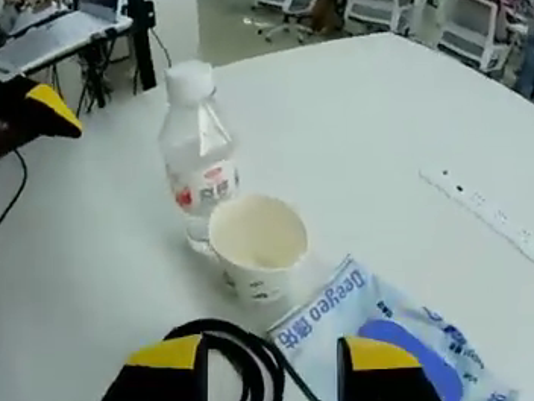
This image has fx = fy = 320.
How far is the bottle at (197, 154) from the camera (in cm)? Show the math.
Actual size ≈ 5.4 cm
Opposite edges: (165, 161), (234, 146)
Size in the image = √((234 − 165)² + (161 − 146)²) = 71 px
Distance = focal length × actual size / size in the image = 320 × 5.4 / 71 = 24.3 cm
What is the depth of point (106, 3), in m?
0.433
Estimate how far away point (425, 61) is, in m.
0.744
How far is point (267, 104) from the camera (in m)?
0.525
